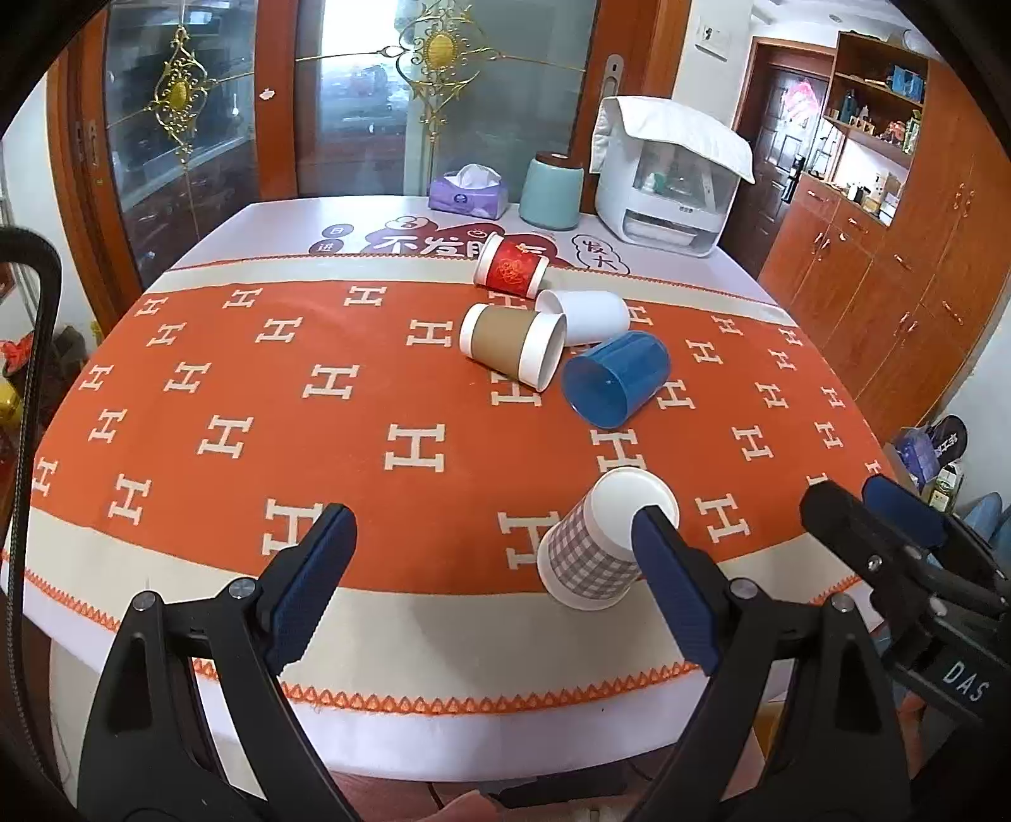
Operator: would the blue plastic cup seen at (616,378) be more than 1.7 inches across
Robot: Yes.
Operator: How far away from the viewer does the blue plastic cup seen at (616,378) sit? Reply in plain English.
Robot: I'd say 12.2 inches.
